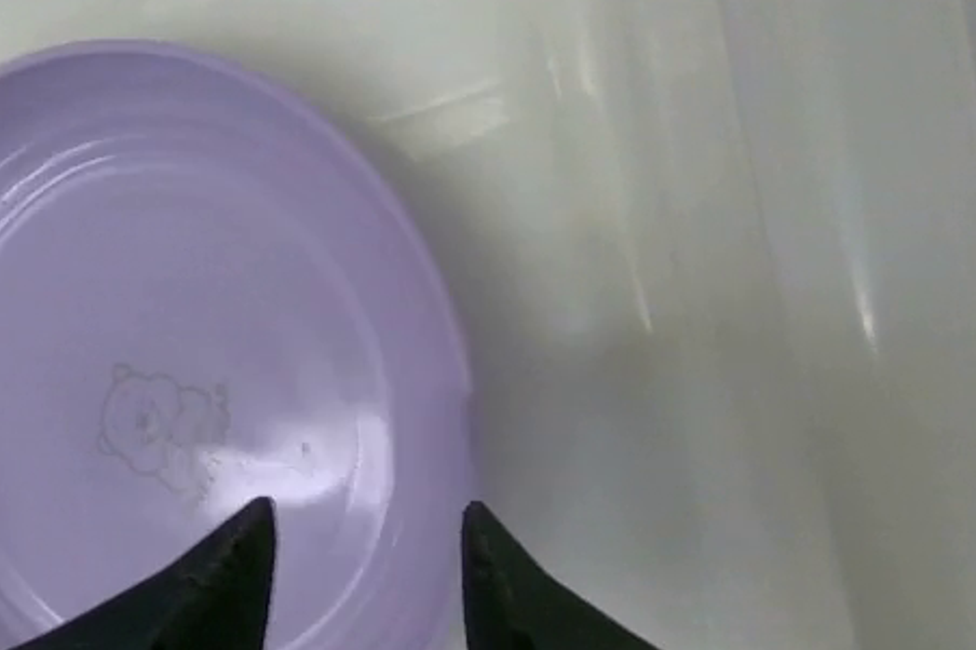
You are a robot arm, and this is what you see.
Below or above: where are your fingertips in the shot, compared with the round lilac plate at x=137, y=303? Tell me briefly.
The fingertips appear below the round lilac plate at x=137, y=303 in the shot.
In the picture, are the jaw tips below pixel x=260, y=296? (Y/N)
Y.
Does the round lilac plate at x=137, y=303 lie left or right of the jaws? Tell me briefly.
Should be left.
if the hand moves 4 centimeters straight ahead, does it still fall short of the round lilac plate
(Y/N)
Y
